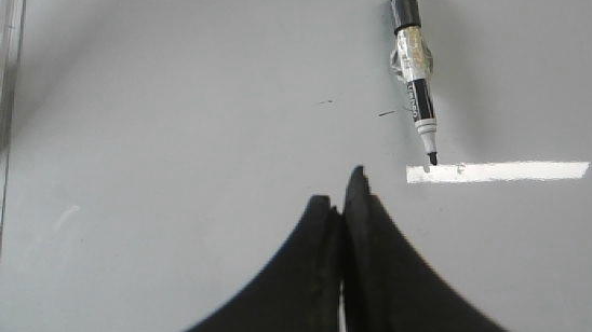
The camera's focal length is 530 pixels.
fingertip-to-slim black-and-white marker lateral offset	right: 0.05 meters
